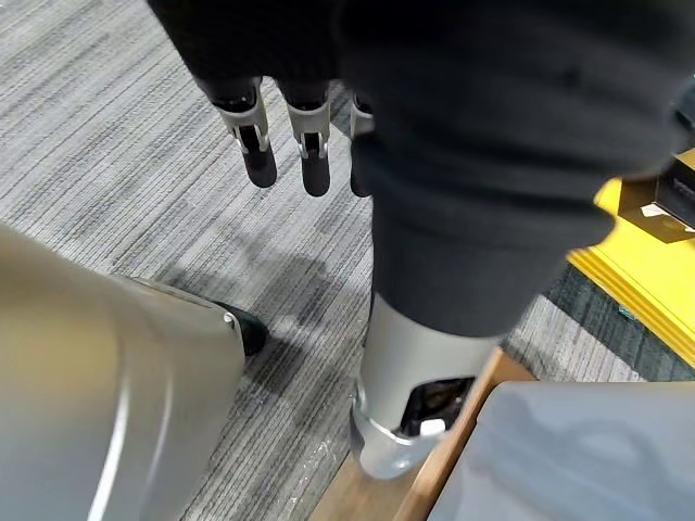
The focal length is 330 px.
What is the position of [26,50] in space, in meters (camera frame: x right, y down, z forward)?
(-0.583, -0.388, 0.564)

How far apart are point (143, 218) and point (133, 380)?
45.3 cm

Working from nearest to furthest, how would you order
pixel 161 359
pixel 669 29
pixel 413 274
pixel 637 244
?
pixel 669 29 < pixel 413 274 < pixel 161 359 < pixel 637 244

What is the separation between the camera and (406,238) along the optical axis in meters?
0.075

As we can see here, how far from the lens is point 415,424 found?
10.9cm

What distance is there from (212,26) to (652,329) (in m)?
0.612

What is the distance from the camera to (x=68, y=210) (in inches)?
20.04

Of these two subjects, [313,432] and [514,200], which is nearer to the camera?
[514,200]

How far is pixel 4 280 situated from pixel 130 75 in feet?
2.117

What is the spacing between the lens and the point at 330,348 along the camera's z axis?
1.742 ft

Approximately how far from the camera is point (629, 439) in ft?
0.849

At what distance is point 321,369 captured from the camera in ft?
1.705

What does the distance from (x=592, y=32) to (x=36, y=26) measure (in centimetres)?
91.1

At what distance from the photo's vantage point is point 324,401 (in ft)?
1.673

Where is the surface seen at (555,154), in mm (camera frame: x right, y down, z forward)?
(35, -20, 58)

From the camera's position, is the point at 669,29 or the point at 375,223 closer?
the point at 669,29

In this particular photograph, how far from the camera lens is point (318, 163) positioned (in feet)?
0.582

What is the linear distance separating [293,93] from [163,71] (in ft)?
2.139

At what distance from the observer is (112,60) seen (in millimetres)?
590

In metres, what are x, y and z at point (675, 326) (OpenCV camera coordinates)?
(0.420, 0.074, 0.432)

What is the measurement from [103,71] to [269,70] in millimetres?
720

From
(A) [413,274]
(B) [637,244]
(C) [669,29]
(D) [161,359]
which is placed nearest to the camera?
(C) [669,29]

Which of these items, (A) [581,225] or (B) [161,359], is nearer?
(A) [581,225]
